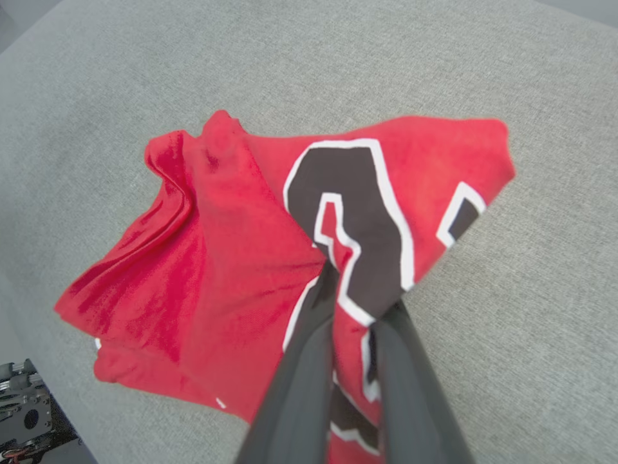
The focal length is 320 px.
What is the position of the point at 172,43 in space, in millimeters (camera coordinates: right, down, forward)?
(-133, -185, 320)

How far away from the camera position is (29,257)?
0.29 m

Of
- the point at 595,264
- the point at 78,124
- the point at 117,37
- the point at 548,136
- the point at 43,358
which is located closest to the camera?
the point at 595,264

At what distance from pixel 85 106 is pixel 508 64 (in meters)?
0.38

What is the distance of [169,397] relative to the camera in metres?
0.21

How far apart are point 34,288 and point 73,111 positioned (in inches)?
6.81

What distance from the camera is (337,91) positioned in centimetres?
24.3

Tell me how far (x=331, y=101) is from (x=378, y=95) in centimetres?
3.6

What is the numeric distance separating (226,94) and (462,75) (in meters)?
0.19

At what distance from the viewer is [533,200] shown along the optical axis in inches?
6.95

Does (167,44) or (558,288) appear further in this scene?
(167,44)

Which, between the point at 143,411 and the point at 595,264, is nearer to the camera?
the point at 595,264

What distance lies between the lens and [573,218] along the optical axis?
0.17 m

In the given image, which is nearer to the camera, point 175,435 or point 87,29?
point 175,435

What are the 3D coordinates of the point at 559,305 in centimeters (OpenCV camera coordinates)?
(13.3, 3.9, 15.4)

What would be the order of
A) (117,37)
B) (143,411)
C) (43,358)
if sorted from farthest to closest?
1. (117,37)
2. (43,358)
3. (143,411)

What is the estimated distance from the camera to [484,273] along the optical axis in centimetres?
17.0

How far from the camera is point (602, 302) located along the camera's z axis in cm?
14.9

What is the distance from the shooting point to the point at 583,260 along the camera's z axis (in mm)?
159

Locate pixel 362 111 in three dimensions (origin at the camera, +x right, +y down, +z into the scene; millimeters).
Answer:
(39, -89, 231)

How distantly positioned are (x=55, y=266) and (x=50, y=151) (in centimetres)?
12.2

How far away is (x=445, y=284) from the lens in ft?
0.57

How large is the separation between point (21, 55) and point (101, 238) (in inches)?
13.21
